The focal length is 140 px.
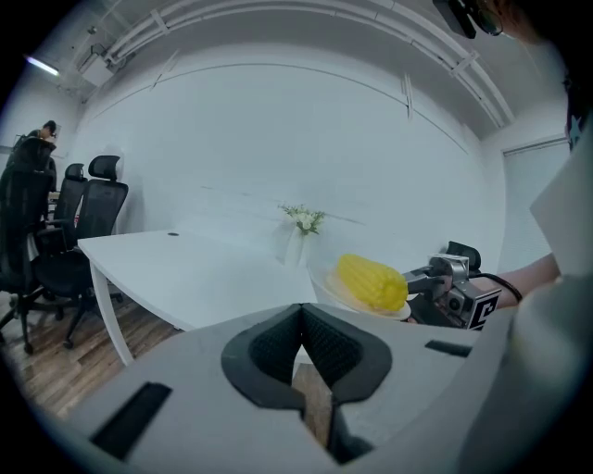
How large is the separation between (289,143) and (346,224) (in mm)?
621

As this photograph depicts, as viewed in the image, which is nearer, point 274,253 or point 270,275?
point 270,275

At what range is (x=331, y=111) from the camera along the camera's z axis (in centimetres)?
76.5

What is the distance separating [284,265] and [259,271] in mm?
182

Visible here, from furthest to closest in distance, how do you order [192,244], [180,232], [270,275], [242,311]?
[180,232]
[192,244]
[270,275]
[242,311]

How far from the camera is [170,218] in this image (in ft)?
2.579

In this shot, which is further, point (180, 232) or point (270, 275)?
point (180, 232)

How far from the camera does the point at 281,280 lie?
545 mm

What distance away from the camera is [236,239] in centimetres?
82.4

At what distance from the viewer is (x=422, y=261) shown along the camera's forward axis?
0.907 m

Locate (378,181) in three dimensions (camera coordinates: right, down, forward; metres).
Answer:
(0.539, -0.367, 0.830)

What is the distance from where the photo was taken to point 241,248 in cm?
81.7

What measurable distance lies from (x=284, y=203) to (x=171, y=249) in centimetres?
63.6

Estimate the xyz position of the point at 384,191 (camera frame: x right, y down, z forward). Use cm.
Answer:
(58.2, -30.7, 83.8)

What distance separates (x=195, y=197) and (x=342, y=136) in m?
1.054

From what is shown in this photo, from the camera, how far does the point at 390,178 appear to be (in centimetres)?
83.1

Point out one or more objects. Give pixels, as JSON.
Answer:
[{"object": "corn", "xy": [372, 281]}]

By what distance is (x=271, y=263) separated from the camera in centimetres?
70.9
